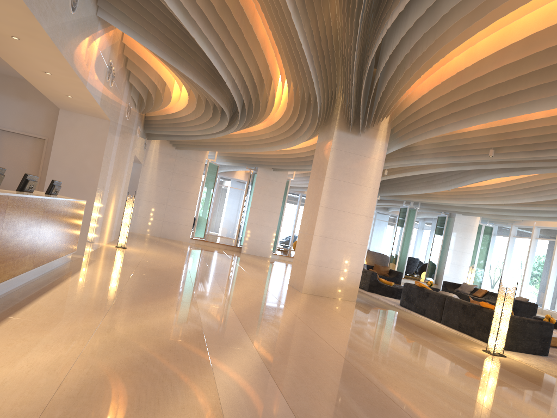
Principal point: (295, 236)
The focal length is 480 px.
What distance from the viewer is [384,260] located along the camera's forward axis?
2375cm

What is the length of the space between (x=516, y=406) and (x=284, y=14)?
5002 millimetres

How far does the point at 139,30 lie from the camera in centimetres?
695

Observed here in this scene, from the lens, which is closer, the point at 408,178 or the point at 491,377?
the point at 491,377

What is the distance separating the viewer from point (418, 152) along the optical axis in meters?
11.7

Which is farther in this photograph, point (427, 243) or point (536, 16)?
point (427, 243)

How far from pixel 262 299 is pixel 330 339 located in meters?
2.38

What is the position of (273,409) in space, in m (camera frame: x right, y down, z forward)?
(-0.15, 1.18, 3.30)

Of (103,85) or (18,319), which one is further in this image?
(103,85)

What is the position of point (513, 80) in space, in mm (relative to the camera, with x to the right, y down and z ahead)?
(2981, -2134, 6579)

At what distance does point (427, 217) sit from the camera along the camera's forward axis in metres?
26.6

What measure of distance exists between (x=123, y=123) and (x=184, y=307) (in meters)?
6.43

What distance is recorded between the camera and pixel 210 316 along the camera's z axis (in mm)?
5935

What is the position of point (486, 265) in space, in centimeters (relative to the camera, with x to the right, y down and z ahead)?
(902, 137, 2280)

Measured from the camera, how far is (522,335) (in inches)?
311

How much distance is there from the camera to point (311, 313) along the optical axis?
7714 millimetres

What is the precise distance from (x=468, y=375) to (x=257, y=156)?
46.2 ft

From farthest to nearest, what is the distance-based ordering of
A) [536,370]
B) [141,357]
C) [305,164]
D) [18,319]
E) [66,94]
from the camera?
[305,164], [66,94], [536,370], [18,319], [141,357]

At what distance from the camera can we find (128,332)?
447 cm

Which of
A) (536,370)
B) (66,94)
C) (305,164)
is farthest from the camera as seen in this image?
(305,164)

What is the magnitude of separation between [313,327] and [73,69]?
4.41 meters

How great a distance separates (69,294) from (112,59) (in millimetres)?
4484

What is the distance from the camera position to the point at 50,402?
8.95 ft
